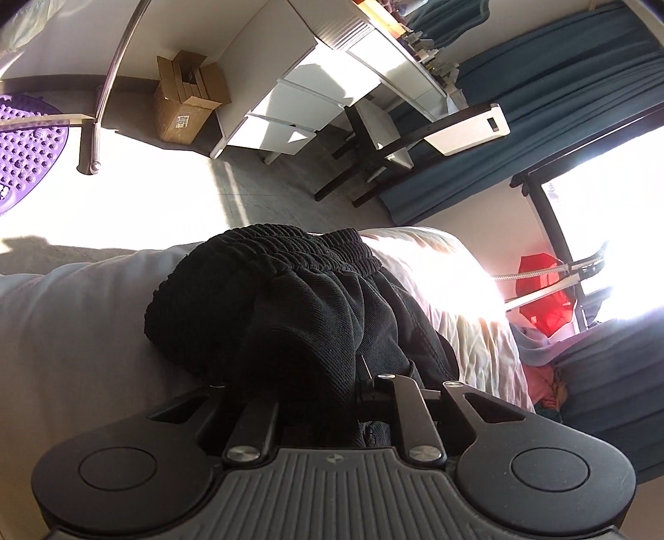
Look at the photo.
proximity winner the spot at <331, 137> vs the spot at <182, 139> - The spot at <182, 139>.
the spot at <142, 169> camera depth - 87 cm.
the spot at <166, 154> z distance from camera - 96 cm.
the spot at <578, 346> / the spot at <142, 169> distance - 216 cm.
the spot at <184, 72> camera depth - 90 cm.
